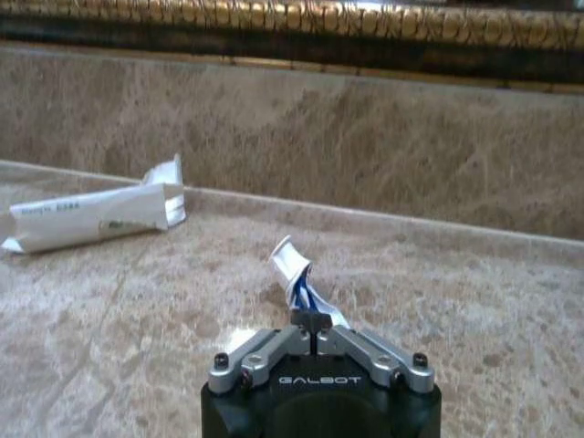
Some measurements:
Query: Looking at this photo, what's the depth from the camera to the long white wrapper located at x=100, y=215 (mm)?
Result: 297 mm.
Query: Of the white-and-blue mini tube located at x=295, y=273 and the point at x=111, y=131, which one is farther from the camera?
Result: The point at x=111, y=131.
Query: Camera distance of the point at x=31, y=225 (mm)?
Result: 275 mm.
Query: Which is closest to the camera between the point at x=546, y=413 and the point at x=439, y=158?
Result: The point at x=546, y=413.
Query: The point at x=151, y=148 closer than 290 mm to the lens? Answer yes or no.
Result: No.
